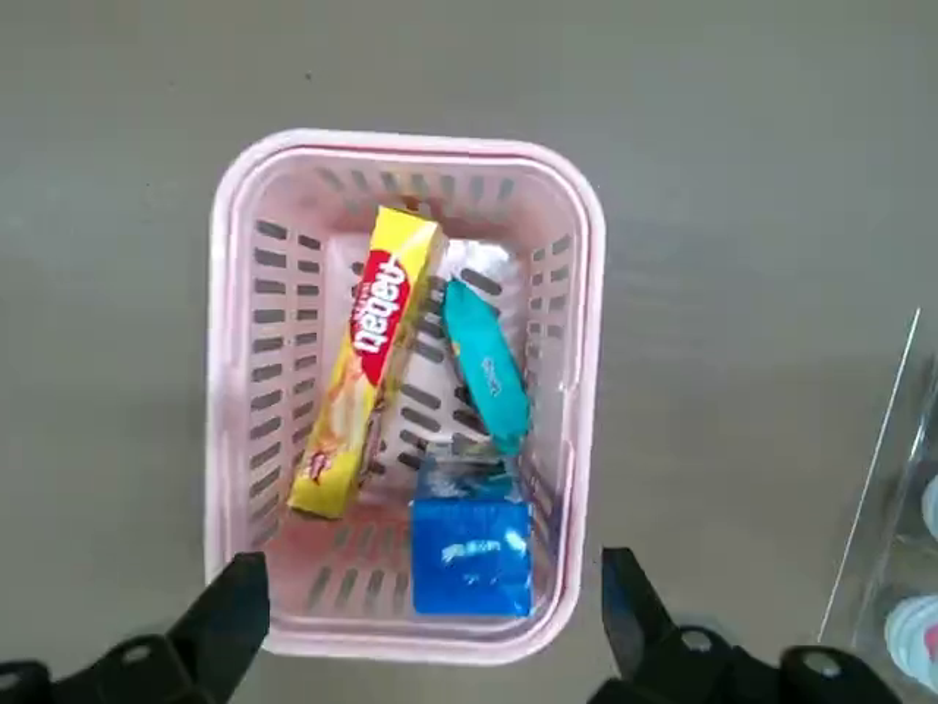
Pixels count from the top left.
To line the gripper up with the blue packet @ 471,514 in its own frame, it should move 0.8 centimeters to the right and 3.6 centimeters down.
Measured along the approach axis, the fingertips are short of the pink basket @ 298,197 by 20.1 centimeters.
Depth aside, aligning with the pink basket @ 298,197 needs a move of 9.6 centimeters to the left and 12.7 centimeters up.
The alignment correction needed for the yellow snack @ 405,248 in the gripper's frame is 3.2 centimeters to the left and 9.6 centimeters up.
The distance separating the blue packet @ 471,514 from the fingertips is 12.1 centimeters.
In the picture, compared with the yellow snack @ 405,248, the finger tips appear lower.
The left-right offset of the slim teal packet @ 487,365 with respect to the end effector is 1.9 centimeters to the right.
